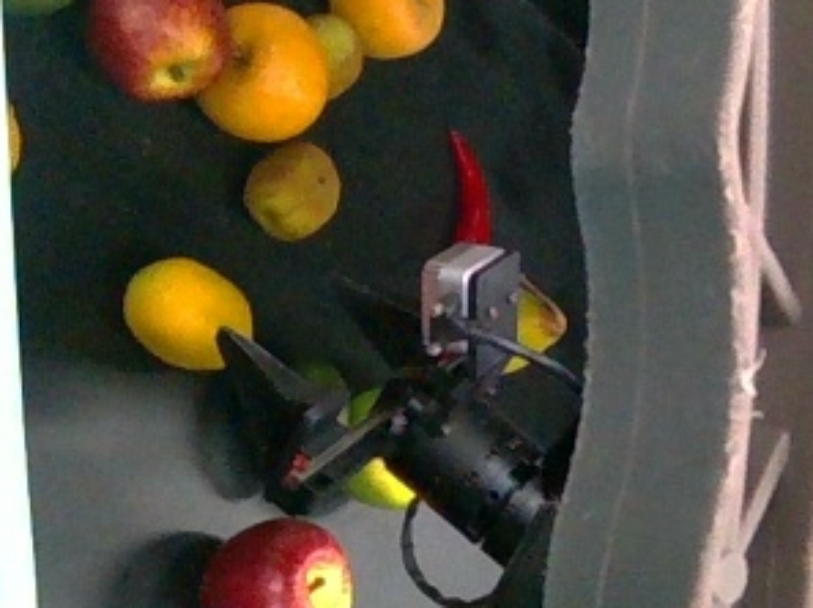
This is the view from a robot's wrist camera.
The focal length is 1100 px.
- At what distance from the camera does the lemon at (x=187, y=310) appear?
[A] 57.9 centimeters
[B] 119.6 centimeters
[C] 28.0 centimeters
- [A] 57.9 centimeters
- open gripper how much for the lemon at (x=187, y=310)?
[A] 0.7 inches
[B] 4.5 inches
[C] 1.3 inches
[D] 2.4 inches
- [D] 2.4 inches
